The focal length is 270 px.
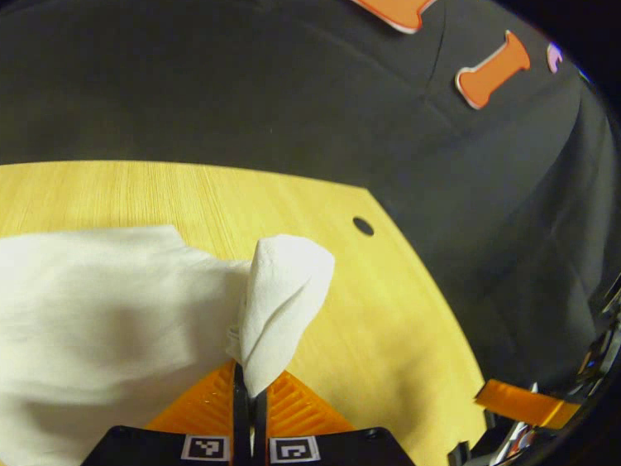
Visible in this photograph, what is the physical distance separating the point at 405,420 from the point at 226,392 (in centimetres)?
28.6

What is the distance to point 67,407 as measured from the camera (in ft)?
0.292

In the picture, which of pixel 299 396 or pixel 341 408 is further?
pixel 341 408

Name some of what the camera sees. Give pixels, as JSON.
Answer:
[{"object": "wooden table", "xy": [136, 189]}]

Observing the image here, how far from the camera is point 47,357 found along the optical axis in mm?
106

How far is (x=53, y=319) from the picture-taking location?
0.130 m

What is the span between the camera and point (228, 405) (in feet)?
0.277

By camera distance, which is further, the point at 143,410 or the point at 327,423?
the point at 143,410

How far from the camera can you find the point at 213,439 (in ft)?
0.181

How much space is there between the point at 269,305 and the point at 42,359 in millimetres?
204

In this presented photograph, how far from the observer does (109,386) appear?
4.89 inches

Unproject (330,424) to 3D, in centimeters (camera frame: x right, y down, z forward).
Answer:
(1.3, 8.4, 7.9)

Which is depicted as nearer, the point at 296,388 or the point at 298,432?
the point at 298,432

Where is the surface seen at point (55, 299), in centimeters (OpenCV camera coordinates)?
(-21.6, 6.3, 14.2)

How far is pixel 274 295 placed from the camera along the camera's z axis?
0.351 feet

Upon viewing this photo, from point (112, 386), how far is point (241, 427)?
0.475 ft

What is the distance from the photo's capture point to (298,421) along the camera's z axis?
0.080 meters
